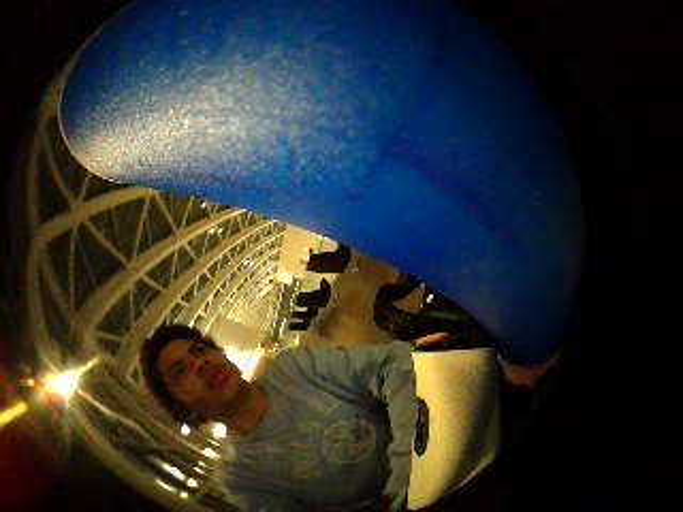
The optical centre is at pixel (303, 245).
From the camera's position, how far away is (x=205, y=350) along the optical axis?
0.311m

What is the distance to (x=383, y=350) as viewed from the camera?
0.948 feet

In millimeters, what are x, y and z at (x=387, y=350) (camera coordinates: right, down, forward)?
(176, 222, 283)

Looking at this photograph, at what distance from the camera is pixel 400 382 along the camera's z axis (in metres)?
0.201

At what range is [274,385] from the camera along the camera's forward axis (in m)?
0.348

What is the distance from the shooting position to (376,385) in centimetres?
23.5

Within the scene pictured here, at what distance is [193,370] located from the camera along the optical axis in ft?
0.809

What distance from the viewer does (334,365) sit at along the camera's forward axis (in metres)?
0.317

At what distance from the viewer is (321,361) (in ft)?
1.117

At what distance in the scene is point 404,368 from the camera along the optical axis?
0.221 metres

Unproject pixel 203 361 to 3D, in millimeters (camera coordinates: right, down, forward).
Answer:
(-216, 256, 276)
